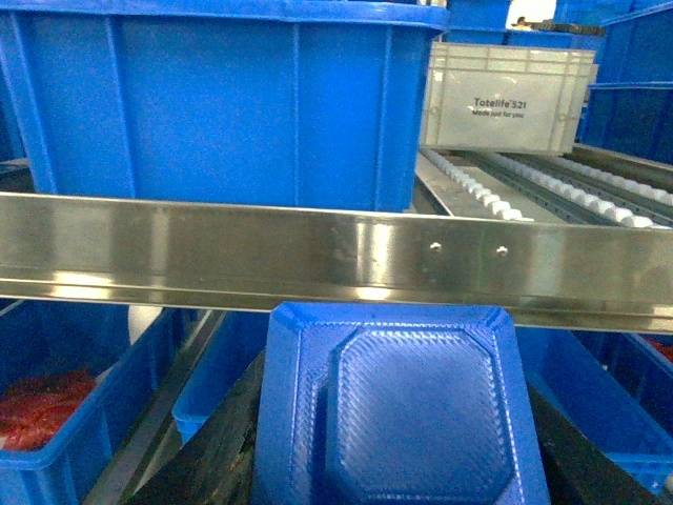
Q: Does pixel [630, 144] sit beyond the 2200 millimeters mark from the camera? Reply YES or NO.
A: NO
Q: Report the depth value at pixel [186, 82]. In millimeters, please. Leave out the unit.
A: 312
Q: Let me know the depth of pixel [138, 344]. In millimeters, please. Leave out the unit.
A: 816
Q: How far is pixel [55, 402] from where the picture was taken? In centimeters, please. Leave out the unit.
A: 83.2
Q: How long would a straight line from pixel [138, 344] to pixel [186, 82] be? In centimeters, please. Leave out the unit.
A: 64.6
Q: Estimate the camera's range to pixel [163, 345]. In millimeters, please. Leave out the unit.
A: 955
